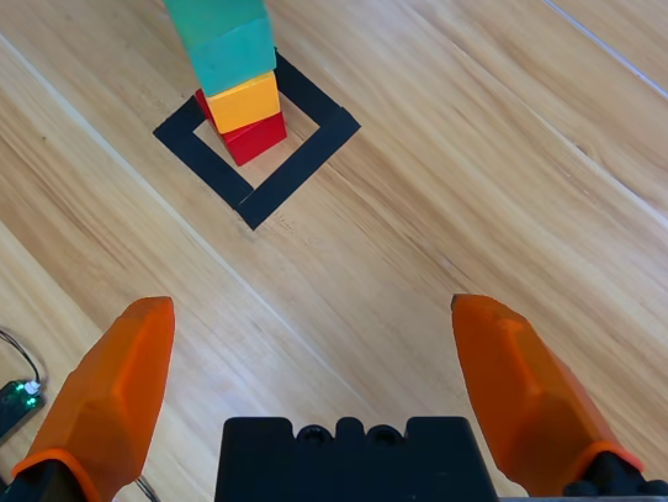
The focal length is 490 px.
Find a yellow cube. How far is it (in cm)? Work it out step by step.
Pixel: (252, 101)
Edges: (213, 116), (277, 91)
Span in pixels = √((277 - 213)² + (116 - 91)²) = 69 px
True span ≈ 3.8 cm
Depth = focal length × true span / span in pixels = 490 × 3.8 / 69 = 27.0 cm
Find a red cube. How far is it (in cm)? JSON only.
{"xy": [247, 142], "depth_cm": 30.3}
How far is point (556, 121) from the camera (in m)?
0.321
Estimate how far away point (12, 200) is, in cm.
33.8
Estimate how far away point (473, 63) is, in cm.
32.9
